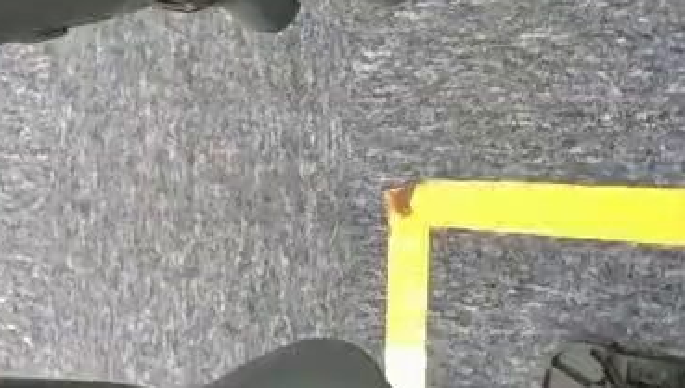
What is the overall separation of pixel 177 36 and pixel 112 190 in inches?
10.18

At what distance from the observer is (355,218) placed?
95.0cm

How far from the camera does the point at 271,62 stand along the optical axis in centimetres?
101.3

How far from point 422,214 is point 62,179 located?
65.2 centimetres

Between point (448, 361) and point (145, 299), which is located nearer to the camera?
point (448, 361)

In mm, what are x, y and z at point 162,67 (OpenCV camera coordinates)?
(-251, -177, 1133)

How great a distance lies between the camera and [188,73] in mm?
1104

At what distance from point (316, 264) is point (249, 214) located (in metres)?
0.12

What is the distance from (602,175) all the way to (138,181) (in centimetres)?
67.5

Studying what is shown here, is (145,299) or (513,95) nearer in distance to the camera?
(513,95)

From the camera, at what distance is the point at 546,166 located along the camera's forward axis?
0.81 meters

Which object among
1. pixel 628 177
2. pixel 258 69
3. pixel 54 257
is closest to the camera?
pixel 628 177

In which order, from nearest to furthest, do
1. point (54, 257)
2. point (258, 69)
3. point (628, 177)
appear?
point (628, 177) < point (258, 69) < point (54, 257)

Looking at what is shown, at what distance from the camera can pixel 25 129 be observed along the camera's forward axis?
1337 mm

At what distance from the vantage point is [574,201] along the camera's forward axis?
2.596 feet

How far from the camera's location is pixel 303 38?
3.219 ft

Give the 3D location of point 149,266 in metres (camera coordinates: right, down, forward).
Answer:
(-0.274, 0.103, 1.166)

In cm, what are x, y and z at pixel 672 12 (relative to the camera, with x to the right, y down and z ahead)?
(30.5, -16.8, 72.7)

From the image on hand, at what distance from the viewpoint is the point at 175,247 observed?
3.712 ft

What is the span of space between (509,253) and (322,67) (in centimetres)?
32.0

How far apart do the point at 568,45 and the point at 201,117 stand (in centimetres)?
51.6

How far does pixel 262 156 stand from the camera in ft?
3.39

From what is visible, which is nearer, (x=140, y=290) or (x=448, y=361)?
(x=448, y=361)
